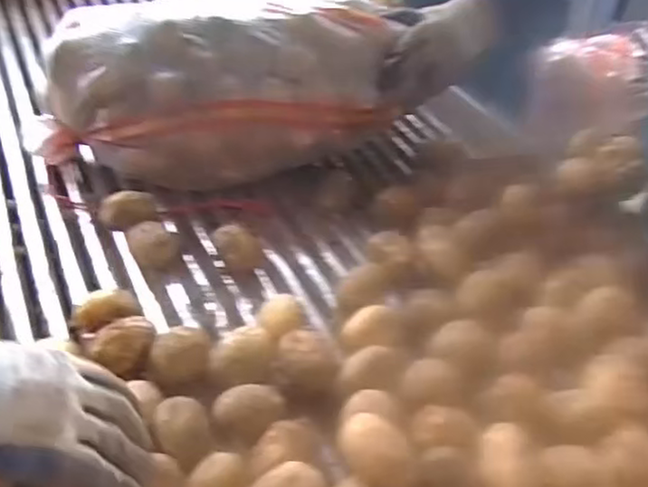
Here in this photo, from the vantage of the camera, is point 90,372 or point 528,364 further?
point 528,364

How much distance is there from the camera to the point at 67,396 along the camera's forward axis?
452mm

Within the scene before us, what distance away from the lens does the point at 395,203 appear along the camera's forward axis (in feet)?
2.772

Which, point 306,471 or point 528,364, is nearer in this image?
point 306,471

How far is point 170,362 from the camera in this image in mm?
610

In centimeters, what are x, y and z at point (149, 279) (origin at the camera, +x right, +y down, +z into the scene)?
(-18.5, 3.8, 73.3)

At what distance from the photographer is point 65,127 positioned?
2.815 feet

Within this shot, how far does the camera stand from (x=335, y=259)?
2.658 feet

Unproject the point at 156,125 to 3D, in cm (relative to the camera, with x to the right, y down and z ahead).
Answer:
(-20.2, -14.2, 83.0)

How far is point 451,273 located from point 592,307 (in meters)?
0.160

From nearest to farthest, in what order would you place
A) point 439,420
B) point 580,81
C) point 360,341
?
point 439,420 < point 360,341 < point 580,81

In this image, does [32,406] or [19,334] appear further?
[19,334]

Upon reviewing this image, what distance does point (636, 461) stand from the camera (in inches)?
21.98

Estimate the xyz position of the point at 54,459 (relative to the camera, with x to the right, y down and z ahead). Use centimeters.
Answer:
(-16.8, 13.5, 43.2)

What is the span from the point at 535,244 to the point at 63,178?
58.7 cm

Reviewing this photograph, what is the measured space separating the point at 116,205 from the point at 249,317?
0.194 meters

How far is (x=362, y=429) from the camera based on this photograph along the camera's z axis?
0.525m

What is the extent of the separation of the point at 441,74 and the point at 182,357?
1.689ft

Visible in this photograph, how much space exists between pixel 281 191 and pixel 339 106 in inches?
5.35

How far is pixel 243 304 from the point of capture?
741 millimetres

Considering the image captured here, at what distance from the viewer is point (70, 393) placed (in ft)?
1.491

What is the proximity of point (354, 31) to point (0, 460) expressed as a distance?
64.9cm

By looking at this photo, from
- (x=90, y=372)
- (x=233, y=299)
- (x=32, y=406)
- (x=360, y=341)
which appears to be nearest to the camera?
(x=32, y=406)
